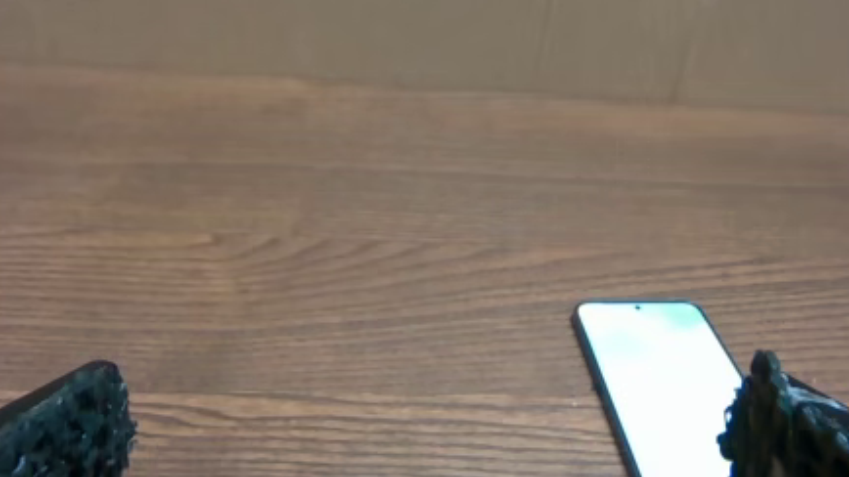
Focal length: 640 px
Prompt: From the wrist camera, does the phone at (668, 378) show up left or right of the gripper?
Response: Right.

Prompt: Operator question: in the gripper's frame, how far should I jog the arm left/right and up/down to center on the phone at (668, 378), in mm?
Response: Right 114 mm and down 160 mm.

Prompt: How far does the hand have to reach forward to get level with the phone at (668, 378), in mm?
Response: 170 mm.

